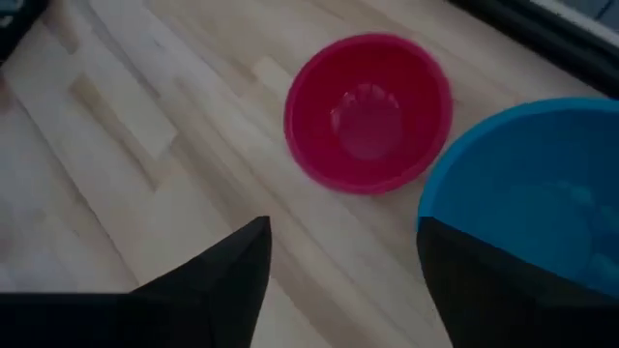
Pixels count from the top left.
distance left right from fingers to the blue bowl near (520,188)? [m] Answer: For the blue bowl near (520,188): 0.138 m to the right.
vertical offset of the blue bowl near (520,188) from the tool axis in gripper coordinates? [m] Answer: For the arm to point straight at the blue bowl near (520,188), its up/down shift in the gripper's own frame is 0.031 m down.
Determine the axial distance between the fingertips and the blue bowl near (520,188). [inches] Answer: 4.2 in.
